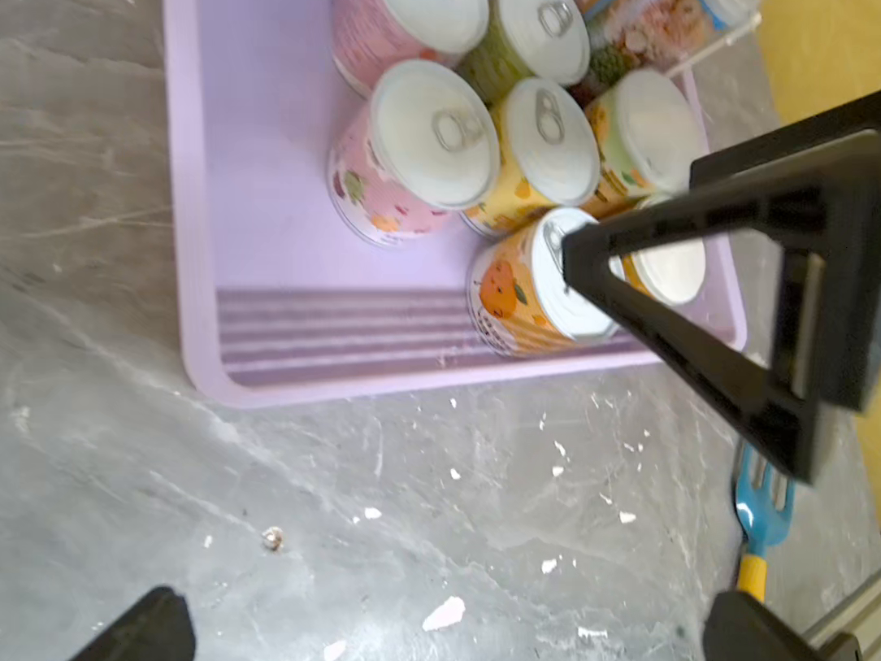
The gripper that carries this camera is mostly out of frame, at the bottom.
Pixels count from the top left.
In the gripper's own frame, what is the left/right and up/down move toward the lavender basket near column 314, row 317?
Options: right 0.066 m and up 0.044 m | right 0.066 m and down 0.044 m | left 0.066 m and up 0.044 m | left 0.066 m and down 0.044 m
left 0.066 m and down 0.044 m
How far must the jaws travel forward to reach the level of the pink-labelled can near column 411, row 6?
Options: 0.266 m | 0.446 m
0.266 m
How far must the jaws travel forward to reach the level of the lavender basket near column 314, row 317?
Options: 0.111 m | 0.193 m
0.193 m
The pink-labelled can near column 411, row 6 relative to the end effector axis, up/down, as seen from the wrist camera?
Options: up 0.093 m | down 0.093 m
up 0.093 m
